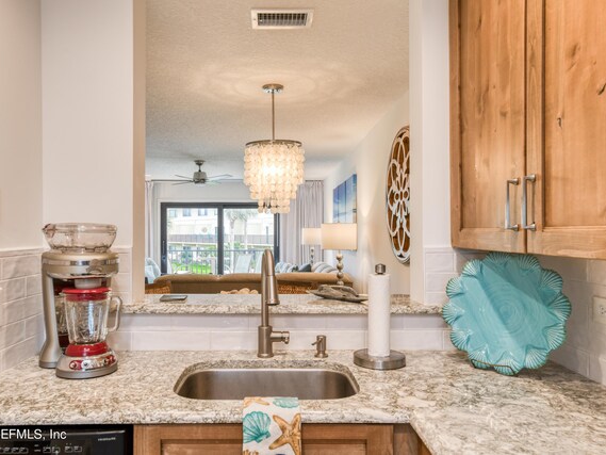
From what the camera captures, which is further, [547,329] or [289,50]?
[289,50]

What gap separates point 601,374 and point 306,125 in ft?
12.0

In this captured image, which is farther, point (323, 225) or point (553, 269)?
point (323, 225)

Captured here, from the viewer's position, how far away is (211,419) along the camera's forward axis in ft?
3.67

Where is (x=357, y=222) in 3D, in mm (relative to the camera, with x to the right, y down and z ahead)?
(640, -63, 5649)

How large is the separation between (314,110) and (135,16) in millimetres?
2519

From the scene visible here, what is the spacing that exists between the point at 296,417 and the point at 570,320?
2.98ft

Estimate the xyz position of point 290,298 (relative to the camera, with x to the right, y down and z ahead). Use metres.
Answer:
(-0.05, 0.29, 1.97)

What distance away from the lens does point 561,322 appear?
1.35 m

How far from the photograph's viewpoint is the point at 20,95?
1.51 m

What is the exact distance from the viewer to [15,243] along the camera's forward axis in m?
1.47

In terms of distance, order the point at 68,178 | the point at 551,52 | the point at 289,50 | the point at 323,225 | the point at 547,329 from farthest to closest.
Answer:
the point at 323,225, the point at 289,50, the point at 68,178, the point at 547,329, the point at 551,52

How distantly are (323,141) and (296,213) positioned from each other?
3.38 meters

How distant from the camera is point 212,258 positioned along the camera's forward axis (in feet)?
28.6

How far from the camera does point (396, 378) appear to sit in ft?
4.53

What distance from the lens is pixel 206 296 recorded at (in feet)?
6.78

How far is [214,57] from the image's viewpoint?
2.87m

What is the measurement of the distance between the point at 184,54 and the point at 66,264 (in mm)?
1847

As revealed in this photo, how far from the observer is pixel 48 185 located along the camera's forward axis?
5.41ft

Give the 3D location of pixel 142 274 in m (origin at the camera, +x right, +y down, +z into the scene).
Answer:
(-0.60, 0.18, 1.77)

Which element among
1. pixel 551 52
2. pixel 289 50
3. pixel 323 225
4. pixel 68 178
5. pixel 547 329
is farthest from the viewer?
pixel 323 225

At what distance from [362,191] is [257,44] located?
9.56 ft

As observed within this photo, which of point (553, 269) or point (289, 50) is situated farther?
point (289, 50)
